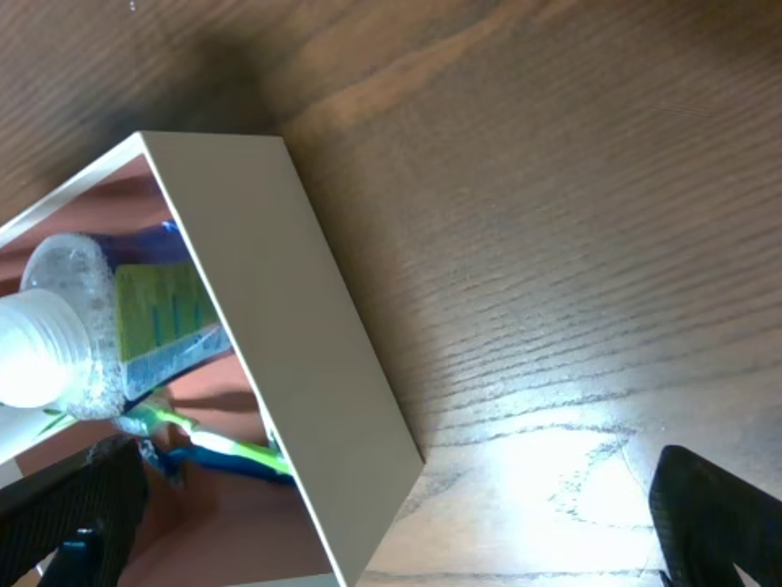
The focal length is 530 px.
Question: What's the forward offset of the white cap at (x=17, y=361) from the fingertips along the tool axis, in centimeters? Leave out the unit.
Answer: 8.3

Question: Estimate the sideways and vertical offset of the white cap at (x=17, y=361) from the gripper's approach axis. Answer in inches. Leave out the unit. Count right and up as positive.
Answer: (-5.1, -1.0)

